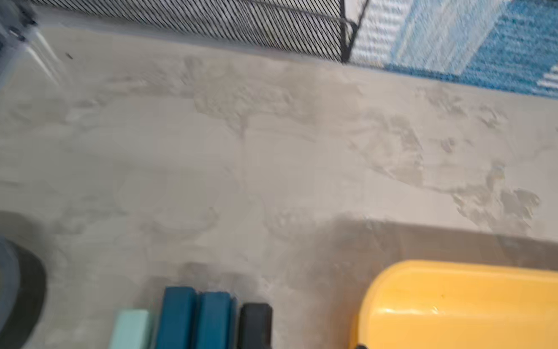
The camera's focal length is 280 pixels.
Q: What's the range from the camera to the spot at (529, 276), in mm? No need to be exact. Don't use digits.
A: two hundred nine millimetres
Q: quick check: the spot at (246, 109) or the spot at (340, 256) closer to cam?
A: the spot at (340, 256)
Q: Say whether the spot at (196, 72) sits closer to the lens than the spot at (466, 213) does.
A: no
